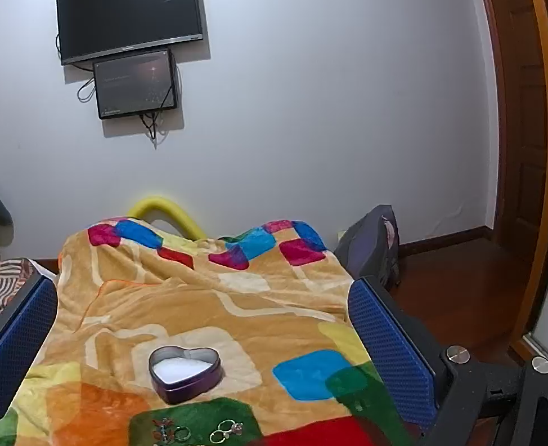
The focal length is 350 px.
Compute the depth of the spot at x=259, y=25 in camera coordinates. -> It's about 148.9 centimeters away.
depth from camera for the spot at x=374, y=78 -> Looks like 165.3 centimeters.
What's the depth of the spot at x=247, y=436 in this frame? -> It's 34.0 centimeters away.
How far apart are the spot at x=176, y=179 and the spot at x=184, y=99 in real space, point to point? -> ~40.2 centimeters
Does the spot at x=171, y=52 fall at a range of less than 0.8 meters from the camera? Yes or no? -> no
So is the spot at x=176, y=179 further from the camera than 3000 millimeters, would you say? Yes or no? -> no
